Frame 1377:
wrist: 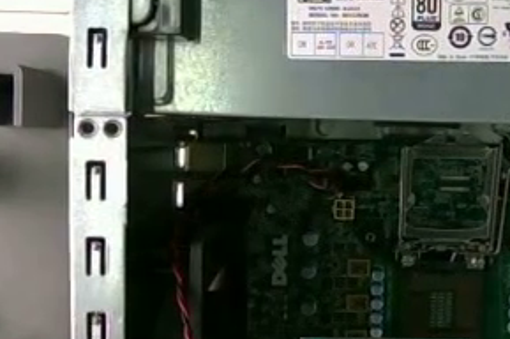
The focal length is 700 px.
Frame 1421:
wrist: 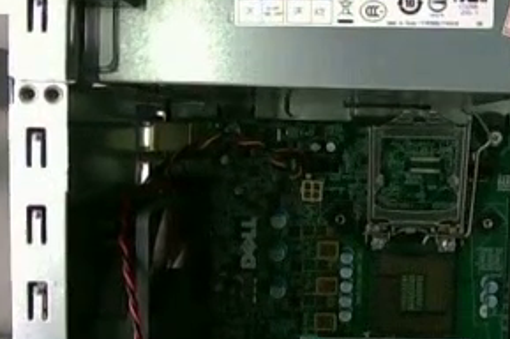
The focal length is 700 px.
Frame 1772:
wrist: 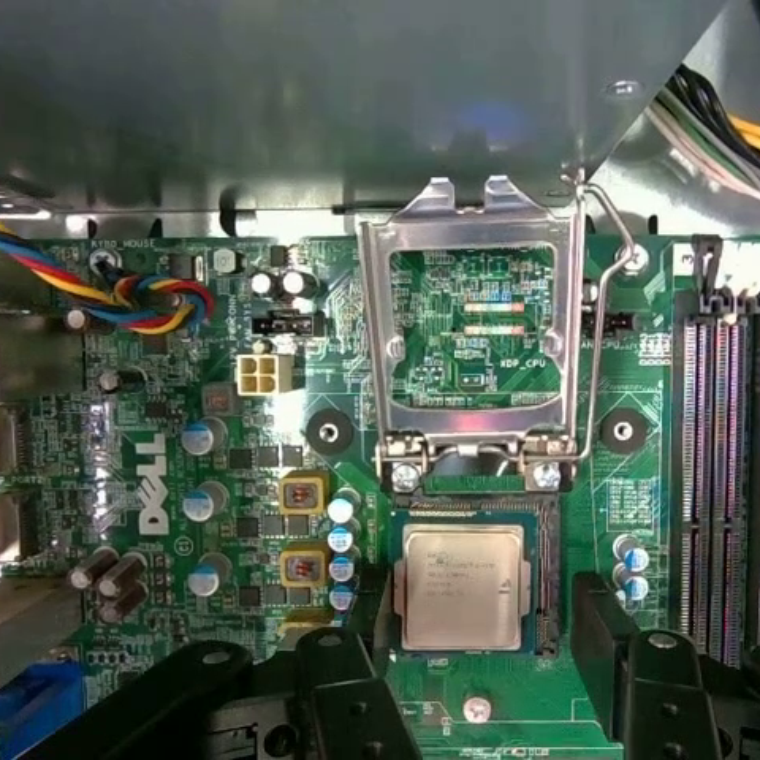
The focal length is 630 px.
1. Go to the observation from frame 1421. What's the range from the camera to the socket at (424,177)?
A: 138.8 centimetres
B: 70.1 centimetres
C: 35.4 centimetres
C
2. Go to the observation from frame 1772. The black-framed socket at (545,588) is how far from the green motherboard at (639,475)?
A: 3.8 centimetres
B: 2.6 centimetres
A
